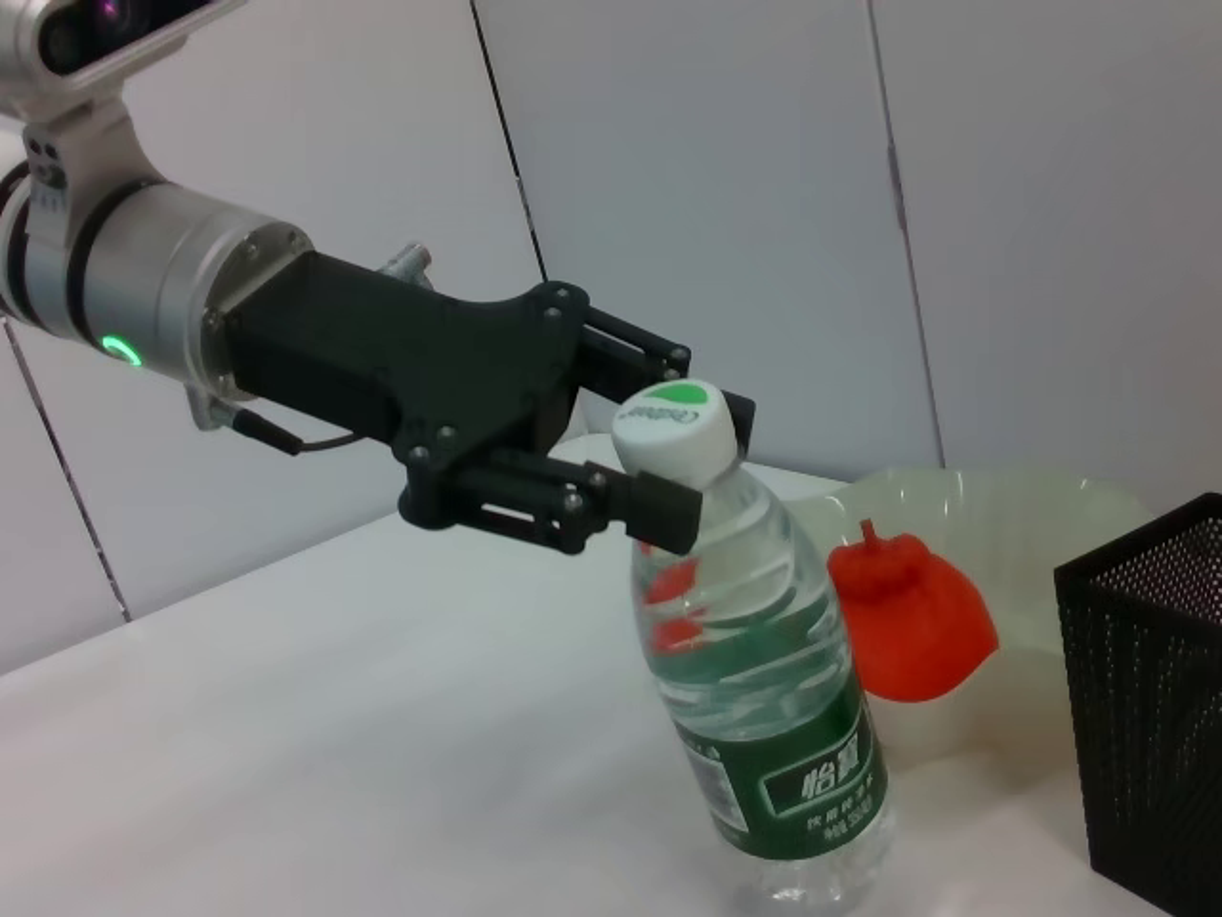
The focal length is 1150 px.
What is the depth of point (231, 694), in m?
0.68
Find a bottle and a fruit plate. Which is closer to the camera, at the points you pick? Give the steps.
Bottle: at (755, 717), depth ≈ 36.3 cm
Fruit plate: at (1032, 505), depth ≈ 56.6 cm
Comparison: 36.3 < 56.6
Closer: bottle
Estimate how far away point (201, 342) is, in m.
0.34
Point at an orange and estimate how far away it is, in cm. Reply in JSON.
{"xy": [915, 616], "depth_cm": 47.5}
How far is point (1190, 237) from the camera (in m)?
0.53
